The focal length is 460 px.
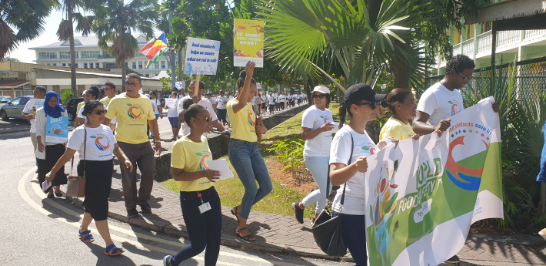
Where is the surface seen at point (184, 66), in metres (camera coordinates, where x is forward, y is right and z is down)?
(7.94, -1.53, -1.15)

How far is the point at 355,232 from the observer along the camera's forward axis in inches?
127

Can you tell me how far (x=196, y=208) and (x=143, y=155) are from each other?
2810 mm

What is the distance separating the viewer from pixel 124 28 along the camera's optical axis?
37.8 metres

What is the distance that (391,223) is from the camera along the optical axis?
3252 millimetres

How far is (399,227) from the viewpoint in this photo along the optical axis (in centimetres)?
334

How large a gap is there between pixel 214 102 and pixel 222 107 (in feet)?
2.31

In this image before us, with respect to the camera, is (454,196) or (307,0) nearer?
(454,196)

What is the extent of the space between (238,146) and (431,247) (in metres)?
2.49

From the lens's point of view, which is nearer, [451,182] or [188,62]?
[451,182]

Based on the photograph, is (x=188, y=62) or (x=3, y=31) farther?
(x=3, y=31)

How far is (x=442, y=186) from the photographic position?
372cm

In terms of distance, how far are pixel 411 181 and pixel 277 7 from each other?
172 inches

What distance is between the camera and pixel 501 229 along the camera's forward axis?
5.47m

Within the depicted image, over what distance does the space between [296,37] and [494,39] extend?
3183 millimetres

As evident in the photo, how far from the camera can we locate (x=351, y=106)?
329cm

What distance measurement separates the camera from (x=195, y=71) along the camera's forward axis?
26.6 feet

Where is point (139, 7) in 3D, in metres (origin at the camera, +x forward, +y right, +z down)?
(38.00, -11.12, -10.44)

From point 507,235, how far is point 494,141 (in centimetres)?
184

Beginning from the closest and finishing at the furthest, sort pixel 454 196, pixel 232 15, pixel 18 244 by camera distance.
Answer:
pixel 454 196, pixel 18 244, pixel 232 15

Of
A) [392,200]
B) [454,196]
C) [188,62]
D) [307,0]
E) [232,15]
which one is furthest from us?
[232,15]

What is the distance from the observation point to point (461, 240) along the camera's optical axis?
3.90 metres

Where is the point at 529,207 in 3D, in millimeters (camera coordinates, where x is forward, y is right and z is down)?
(5594, 3146, 915)
